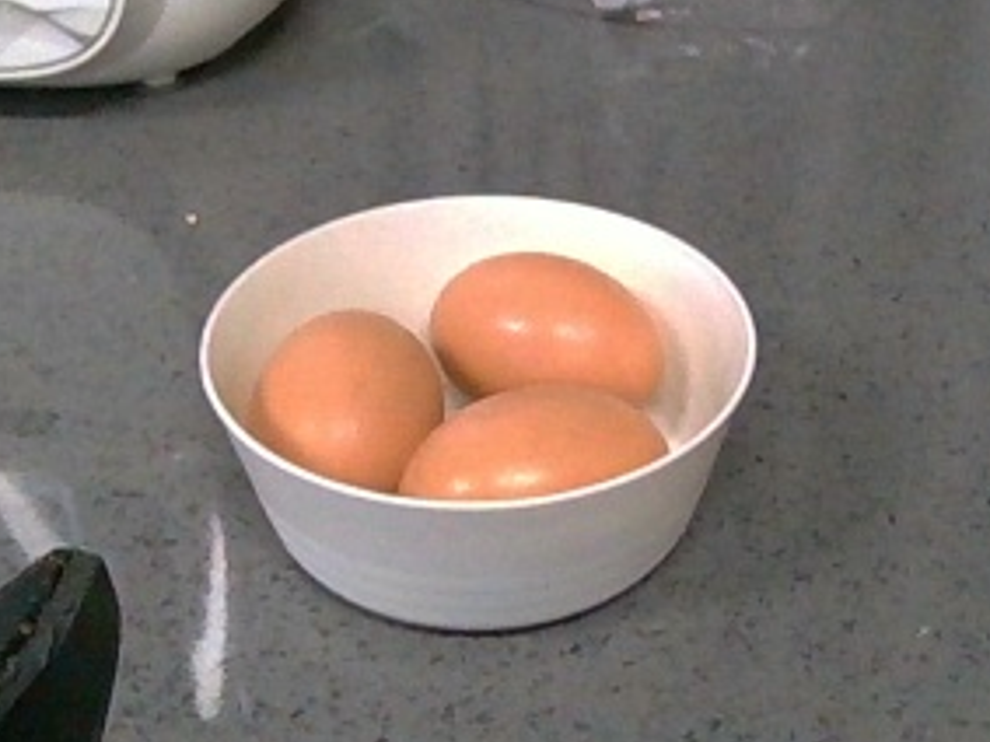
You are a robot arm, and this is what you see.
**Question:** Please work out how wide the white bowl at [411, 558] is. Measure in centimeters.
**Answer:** The white bowl at [411, 558]: about 10.9 cm.

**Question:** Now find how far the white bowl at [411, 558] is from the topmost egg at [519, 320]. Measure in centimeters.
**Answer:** It's about 7.7 cm.

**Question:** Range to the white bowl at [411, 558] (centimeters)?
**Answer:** 26.5 cm from the camera.

